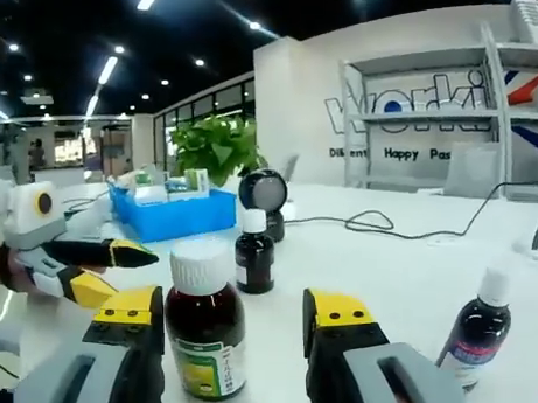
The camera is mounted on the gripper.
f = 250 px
width (the small dark bottle near <256, 249>) = 43 mm.
the brown medicine bottle near <203, 310> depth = 109 mm.
deeper of the plant and the small dark bottle near <256, 249> = The plant.
